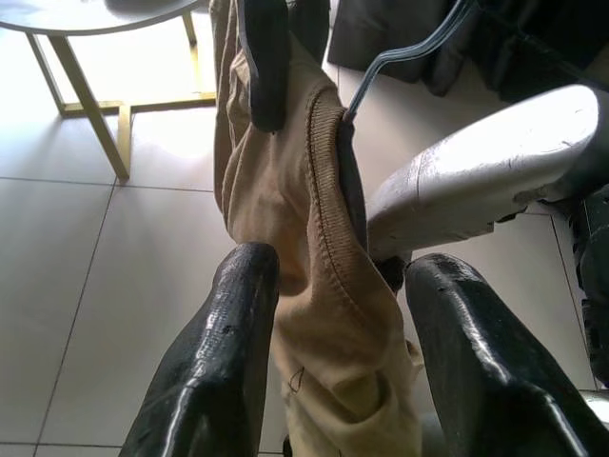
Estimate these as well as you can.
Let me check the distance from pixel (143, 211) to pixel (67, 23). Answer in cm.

44.9

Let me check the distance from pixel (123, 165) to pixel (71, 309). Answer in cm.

35.8

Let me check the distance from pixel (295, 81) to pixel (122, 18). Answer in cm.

54.2

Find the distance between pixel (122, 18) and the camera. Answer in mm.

584

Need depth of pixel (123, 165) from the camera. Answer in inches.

37.1

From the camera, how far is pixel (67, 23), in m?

0.561

